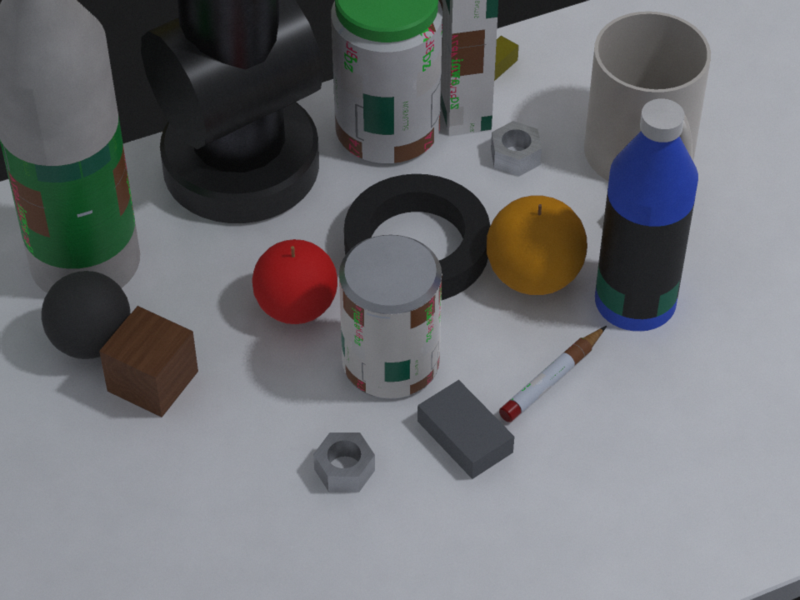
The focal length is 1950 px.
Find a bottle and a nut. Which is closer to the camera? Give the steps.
Bottle: pixel (647, 222), depth ≈ 140.9 cm
Nut: pixel (519, 139), depth ≈ 162.3 cm
Comparison: 140.9 < 162.3
Answer: bottle
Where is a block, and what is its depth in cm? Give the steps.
Position in the image: (465, 429)
Edges: (433, 395), (497, 462)
Size in the image = sqrt((497 - 433)^2 + (462 - 395)^2) = 93 px
Physical size ≈ 6.9 cm
Depth = focal length * physical size / size in the image = 1950 * 6.9 / 93 = 144.7 cm
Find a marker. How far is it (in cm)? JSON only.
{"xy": [549, 376], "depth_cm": 146.3}
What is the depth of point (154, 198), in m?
1.593
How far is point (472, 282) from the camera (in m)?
1.535
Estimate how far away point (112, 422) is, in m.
1.452
